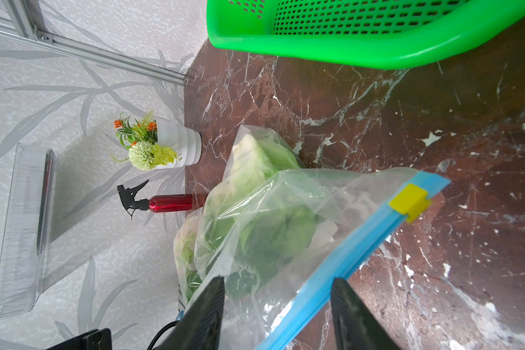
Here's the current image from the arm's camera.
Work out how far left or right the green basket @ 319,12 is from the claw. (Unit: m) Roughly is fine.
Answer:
right 0.05 metres
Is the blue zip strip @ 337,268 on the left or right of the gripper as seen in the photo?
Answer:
right
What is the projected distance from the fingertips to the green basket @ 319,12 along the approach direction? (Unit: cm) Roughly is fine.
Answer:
26 centimetres
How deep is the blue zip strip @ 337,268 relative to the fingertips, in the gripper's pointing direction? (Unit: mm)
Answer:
10 millimetres
